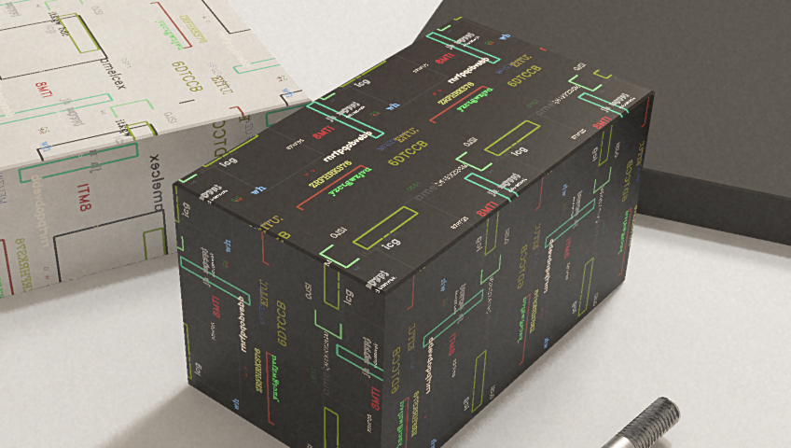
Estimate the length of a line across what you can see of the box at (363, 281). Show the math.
Physical span ≈ 17.8 cm
Edges: (188, 384), (651, 113)
Span in the image = √((651 - 188)² + (384 - 113)²) = 536 px
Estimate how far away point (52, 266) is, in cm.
49.2
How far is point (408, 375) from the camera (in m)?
0.398
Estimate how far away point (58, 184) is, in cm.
47.4
